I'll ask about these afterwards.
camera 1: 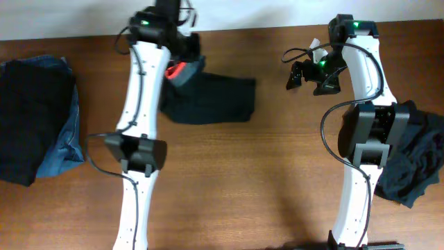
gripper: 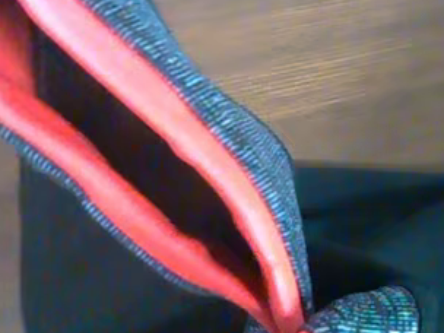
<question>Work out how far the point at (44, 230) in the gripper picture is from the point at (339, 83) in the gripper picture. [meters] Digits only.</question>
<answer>0.178</answer>
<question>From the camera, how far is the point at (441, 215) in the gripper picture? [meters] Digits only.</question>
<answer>0.259</answer>
